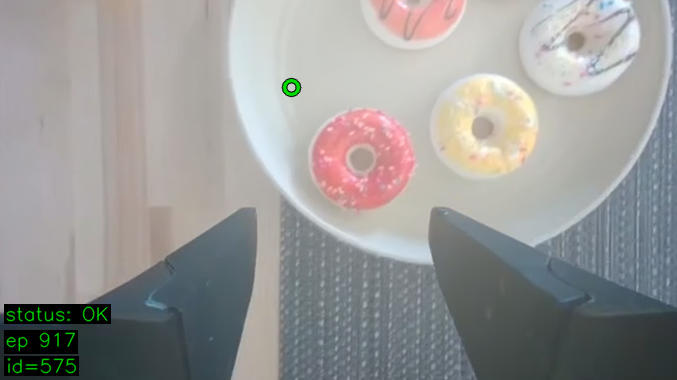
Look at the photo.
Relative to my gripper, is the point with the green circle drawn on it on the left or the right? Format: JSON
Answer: {"answer": "left"}
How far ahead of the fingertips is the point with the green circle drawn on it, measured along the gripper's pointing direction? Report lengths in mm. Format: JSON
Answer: {"answer_mm": 111}
